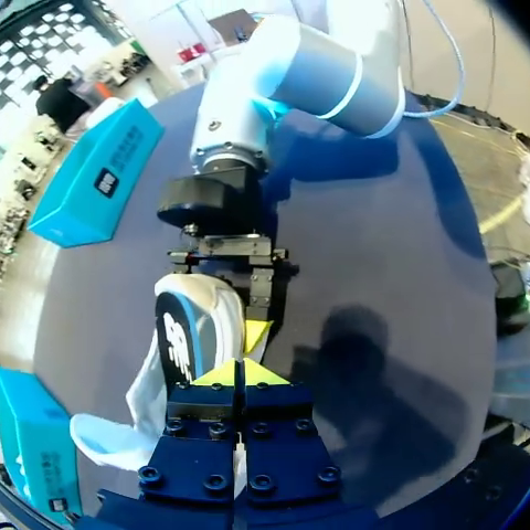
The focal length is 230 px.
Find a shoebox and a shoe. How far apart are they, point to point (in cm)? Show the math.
Shoebox: pixel (84, 199), depth ≈ 36.9 cm
Shoe: pixel (200, 309), depth ≈ 16.9 cm
Offset in the image plane ≈ 32.5 cm
Depth offset = 36.9 − 16.9 = 20.0 cm
Total distance = √(offset in the image plane² + depth offset²) = √(32.5² + 20.0²) = 38.2 cm
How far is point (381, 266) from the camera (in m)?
0.229
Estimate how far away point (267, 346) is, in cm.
24.8
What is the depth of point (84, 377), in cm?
34.1
